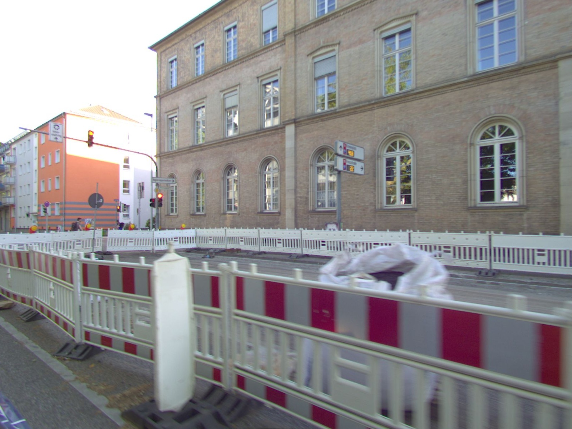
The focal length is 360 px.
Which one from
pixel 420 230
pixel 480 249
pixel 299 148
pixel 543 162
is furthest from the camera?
pixel 299 148

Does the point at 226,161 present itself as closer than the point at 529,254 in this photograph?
No

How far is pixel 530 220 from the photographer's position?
10.9 meters

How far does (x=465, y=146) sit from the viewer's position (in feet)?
39.5

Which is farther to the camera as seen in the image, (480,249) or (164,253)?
(164,253)

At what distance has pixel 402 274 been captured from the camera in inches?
400

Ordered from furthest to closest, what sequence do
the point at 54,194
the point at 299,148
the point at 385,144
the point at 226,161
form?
1. the point at 54,194
2. the point at 226,161
3. the point at 299,148
4. the point at 385,144

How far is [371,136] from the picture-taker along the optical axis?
14193 millimetres

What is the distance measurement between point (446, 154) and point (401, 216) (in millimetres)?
2584

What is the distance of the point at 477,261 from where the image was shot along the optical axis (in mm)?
9929

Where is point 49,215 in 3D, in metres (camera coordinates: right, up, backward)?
(-26.52, -0.13, -38.98)

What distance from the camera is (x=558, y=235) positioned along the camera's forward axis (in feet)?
34.4

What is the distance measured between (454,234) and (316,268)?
14.4 feet

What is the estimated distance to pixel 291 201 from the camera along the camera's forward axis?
16.7 m

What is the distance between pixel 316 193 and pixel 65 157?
3137 cm

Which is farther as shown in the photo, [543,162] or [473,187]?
[473,187]

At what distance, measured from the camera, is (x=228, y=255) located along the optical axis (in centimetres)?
1547

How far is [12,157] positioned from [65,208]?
2295 centimetres

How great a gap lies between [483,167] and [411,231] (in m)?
3.39

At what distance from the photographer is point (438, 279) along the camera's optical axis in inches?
372

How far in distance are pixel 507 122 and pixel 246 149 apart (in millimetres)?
11954

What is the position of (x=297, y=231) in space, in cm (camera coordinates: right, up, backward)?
(45, -65, -1403)

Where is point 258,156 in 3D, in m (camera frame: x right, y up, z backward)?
(-1.46, 2.96, -18.63)
